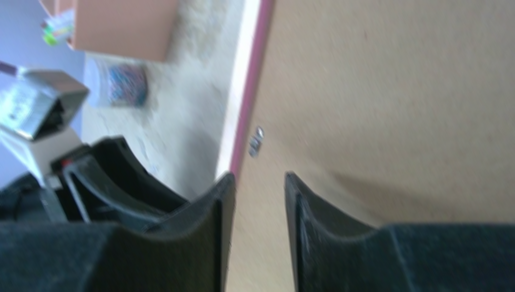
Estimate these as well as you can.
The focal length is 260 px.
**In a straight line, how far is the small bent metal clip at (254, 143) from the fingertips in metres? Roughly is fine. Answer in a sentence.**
Measured at the fingertips, my distance to the small bent metal clip at (254, 143) is 0.05 metres.

